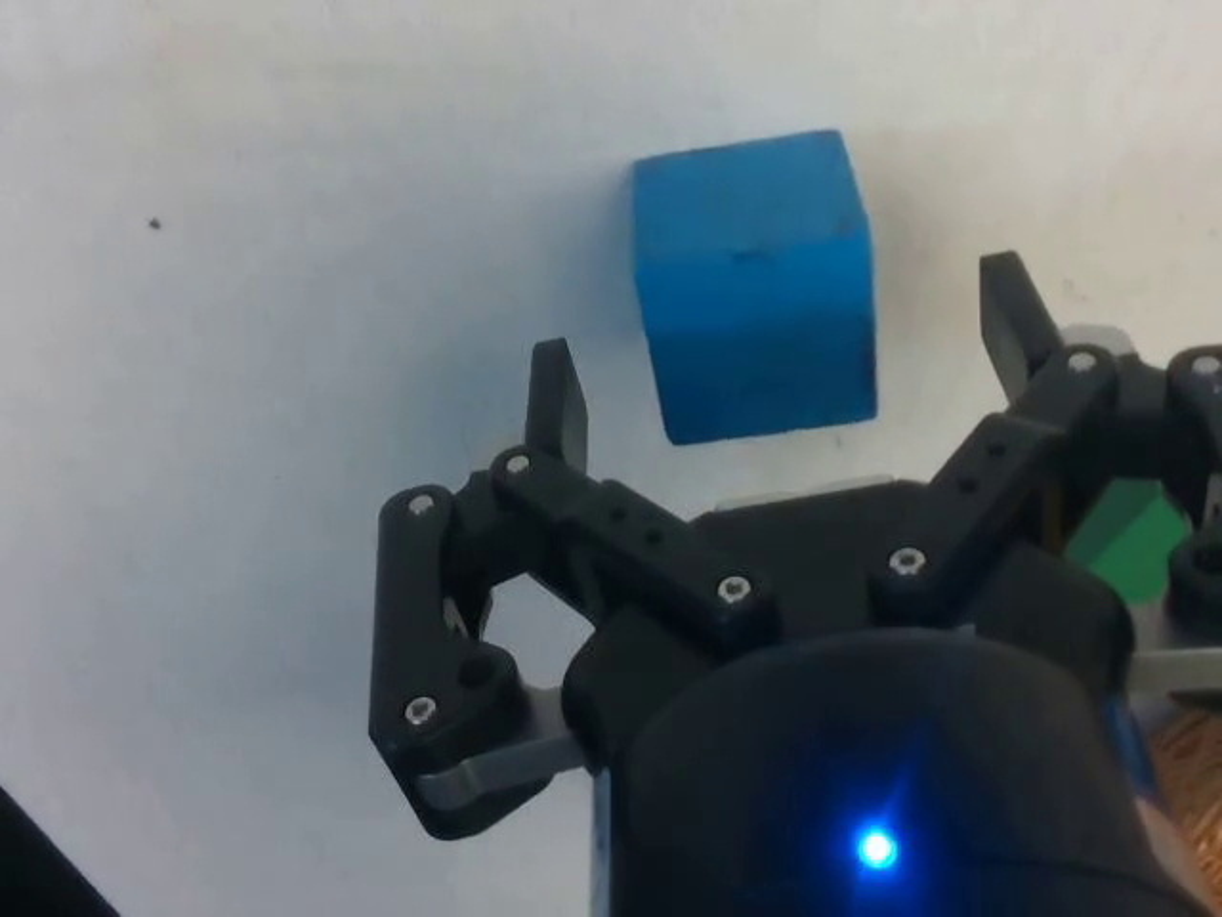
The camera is 0.264 metres above the table.
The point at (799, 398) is 0.056 metres above the table.
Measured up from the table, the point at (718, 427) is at 0.055 metres.
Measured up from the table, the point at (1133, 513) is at 0.047 metres.
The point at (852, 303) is 0.056 metres above the table.
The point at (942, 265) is 0.000 metres above the table.
